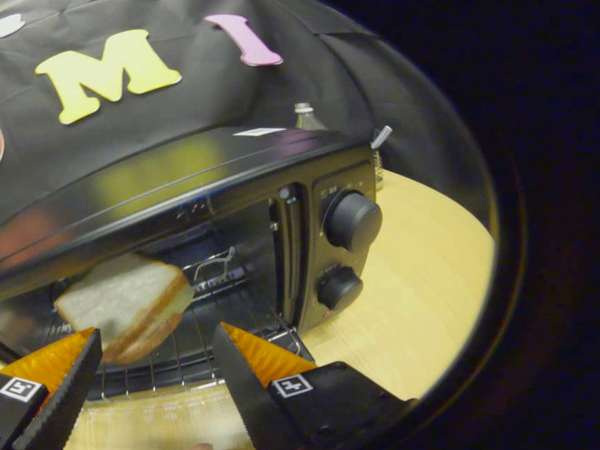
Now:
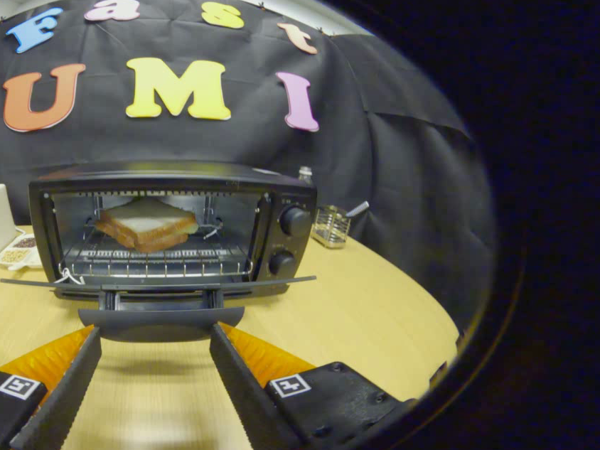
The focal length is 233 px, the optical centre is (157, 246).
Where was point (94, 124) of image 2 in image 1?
[35, 149]
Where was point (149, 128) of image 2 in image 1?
[96, 126]
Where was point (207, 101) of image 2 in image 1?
[145, 71]
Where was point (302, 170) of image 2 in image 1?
[298, 109]
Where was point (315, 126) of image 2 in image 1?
[277, 59]
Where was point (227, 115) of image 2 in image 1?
[176, 77]
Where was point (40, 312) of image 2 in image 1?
hidden
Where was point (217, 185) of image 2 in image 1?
[162, 216]
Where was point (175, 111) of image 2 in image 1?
[115, 96]
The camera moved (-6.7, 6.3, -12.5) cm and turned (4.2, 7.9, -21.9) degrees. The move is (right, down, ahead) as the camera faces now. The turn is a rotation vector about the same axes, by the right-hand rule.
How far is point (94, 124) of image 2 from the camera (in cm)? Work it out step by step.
In image 1: (35, 149)
Lens distortion: too large to triangulate
Depth by eye: about 61.9 cm
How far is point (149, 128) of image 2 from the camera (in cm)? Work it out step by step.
In image 1: (96, 126)
Lens distortion: too large to triangulate
Depth by eye: about 64.0 cm
